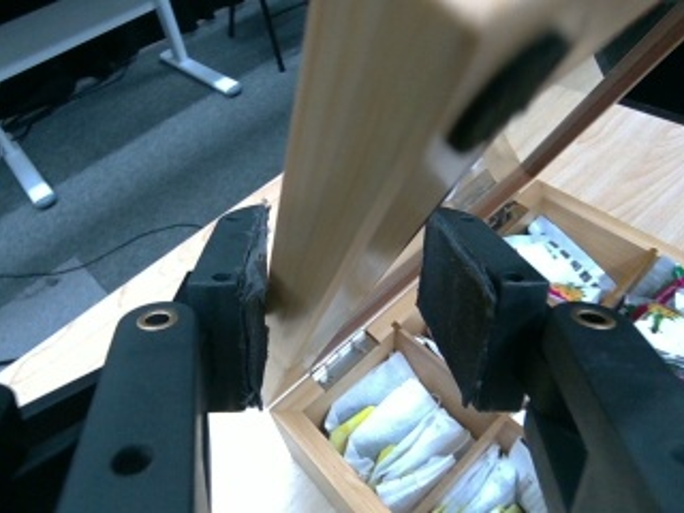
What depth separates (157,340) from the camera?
6.7 centimetres

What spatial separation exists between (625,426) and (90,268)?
142.3 cm

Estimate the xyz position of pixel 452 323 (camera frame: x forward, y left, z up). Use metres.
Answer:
(0.096, -0.022, -0.014)

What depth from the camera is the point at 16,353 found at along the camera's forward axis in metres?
1.108

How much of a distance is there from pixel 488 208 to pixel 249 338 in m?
0.248

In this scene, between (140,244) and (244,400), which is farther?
(140,244)

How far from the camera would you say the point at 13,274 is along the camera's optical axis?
1.268 metres

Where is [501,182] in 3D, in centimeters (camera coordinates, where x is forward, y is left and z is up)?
(31.4, -10.5, 4.9)

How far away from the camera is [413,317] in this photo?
26.2 cm

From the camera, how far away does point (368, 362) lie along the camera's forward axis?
25.1 centimetres

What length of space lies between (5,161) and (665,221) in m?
1.948

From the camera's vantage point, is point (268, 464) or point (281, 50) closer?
point (268, 464)

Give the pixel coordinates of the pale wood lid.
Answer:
[364,129]

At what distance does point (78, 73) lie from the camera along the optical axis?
6.156 feet

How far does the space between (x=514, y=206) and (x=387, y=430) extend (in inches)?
6.37

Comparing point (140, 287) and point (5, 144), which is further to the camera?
point (5, 144)

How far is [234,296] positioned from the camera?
78 mm

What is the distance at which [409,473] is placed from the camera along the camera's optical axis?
23.4 cm
